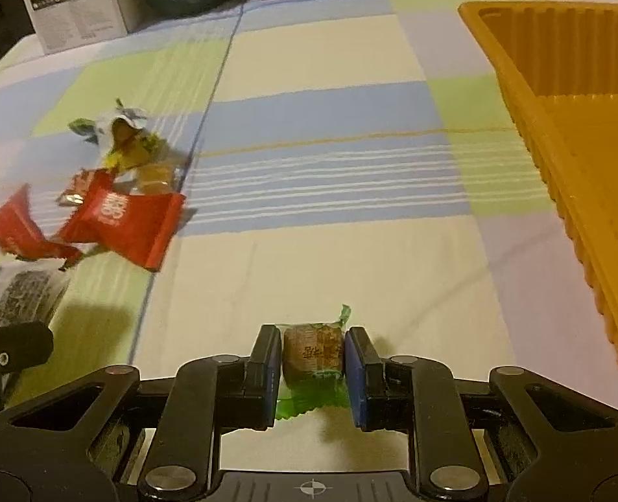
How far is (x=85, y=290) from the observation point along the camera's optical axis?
25.2cm

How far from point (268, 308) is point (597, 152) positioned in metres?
0.22

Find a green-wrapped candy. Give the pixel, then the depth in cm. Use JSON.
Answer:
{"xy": [311, 350], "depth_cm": 13.0}

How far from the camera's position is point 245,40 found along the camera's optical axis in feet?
1.48

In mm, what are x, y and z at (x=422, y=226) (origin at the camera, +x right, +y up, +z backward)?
(58, 12, -244)

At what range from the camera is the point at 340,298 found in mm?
222

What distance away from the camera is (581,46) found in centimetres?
27.7

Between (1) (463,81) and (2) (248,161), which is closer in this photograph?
(2) (248,161)

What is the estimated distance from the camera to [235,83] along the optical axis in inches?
15.23

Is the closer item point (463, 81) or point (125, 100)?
point (463, 81)

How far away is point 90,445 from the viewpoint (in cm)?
6.3

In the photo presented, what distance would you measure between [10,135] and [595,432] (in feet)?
1.63

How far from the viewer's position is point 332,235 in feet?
0.82

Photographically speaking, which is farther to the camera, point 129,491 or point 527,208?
point 527,208

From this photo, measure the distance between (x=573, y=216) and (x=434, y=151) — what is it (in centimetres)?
14.2

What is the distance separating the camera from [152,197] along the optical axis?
10.46 inches

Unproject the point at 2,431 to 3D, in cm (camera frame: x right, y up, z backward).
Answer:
(-4.7, -2.9, -6.1)

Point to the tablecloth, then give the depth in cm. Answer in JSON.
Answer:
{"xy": [327, 65], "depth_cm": 38.1}

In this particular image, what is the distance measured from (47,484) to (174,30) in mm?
552
